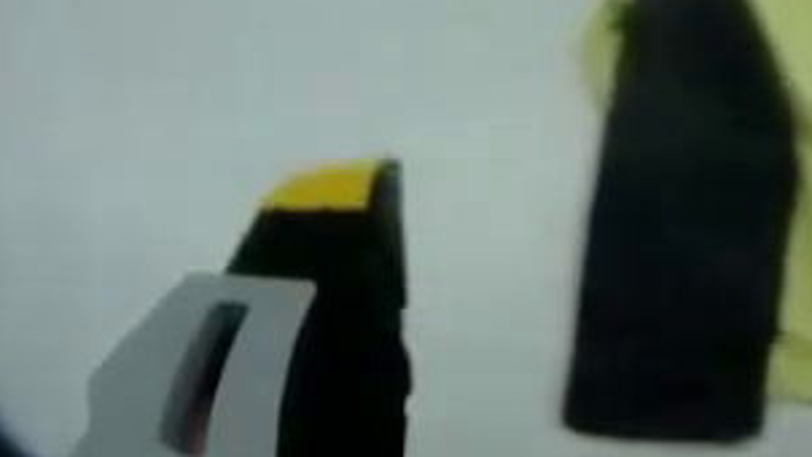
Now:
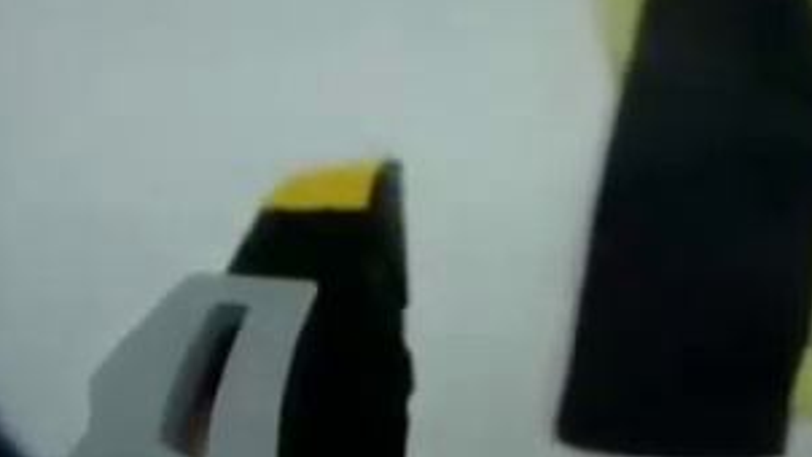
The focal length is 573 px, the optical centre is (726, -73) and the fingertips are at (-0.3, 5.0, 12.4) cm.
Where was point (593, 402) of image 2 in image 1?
[592, 389]
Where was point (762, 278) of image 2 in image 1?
[733, 280]
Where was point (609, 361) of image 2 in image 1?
[604, 353]
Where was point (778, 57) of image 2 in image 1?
[736, 95]
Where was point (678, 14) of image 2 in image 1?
[651, 64]
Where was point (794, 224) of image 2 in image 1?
[759, 234]
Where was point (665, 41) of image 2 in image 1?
[641, 87]
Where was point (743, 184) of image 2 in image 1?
[712, 200]
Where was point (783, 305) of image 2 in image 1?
[753, 303]
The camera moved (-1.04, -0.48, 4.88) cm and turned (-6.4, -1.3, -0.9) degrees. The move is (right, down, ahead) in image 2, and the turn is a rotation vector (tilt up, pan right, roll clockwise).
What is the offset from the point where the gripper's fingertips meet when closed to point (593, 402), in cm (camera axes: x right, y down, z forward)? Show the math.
In image 1: (592, 389)
Lens distortion: too large to triangulate
Estimated depth ≈ 15.1 cm
Right of the camera ≈ -4.9 cm
Down from the camera ≈ 17.4 cm
From the fingertips = (right, down, depth) − fingertips = (-4.9, 17.4, 15.1) − (-0.3, 5.0, 12.4) = (-4.6, 12.4, 2.7) cm
If I closed now, would that point be between the fingertips? no
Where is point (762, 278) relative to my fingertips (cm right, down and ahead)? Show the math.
In image 1: (733, 280)
Lens distortion: large, but it has little effect on this depth
Without the rotation = (733, 280) rotated by (6.4, 1.3, 0.9) degrees = (740, 197)
Disparity in y = 197 − 278 = -81 px
Pixels from centre = 197 − (-73) = 270 px
Depth = (focal length × move down − pixels from centre × move ahead) / disparity = (573 × (-0.48) − 270 × 4.88) / (-81) = (-275.04 − 1317.6) / (-81) = -1592.64 / (-81) = 19.7 cm
Right of the camera ≈ 1.4 cm
Down from the camera ≈ 13.9 cm
From the fingertips = (right, down, depth) − fingertips = (1.4, 13.9, 19.7) − (-0.3, 5.0, 12.4) = (1.7, 8.9, 7.3) cm
If I closed now, would that point be between the fingertips? no
